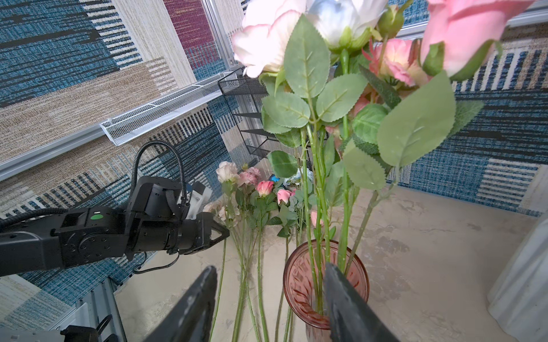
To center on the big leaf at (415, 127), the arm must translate right.
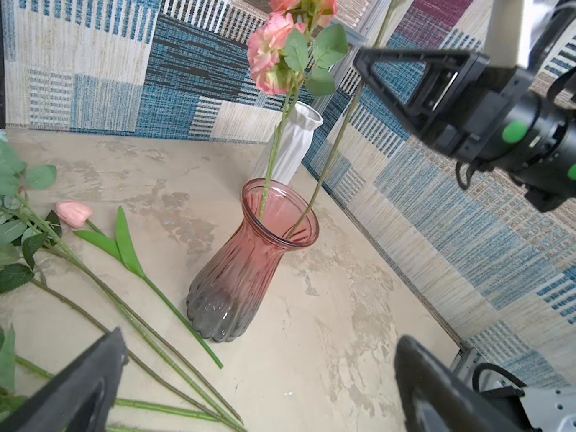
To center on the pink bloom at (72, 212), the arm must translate left.
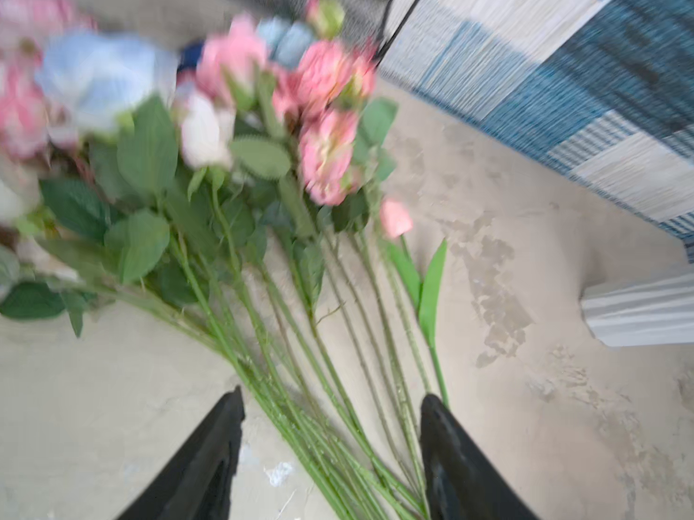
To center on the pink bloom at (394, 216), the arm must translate right.
